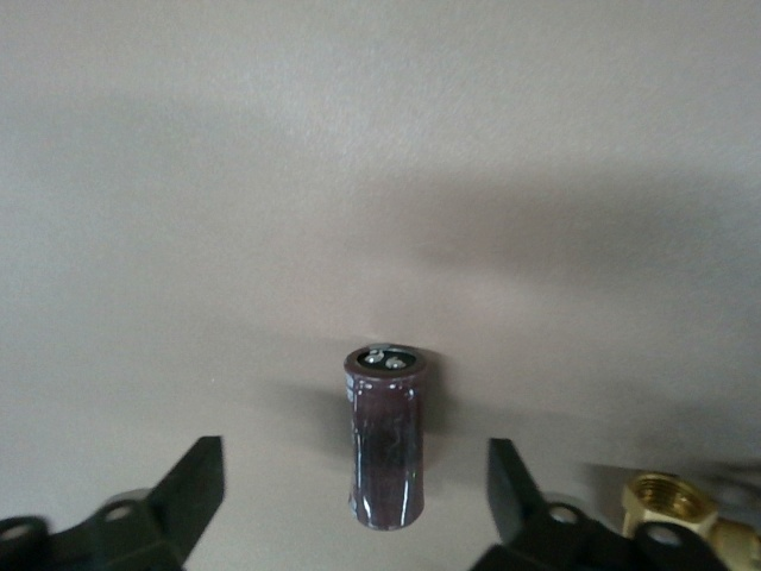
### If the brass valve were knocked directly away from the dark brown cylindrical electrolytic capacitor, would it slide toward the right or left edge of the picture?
right

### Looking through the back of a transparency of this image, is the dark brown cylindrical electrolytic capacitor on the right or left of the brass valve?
right

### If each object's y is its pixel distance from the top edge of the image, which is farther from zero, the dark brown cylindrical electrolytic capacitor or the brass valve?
the brass valve

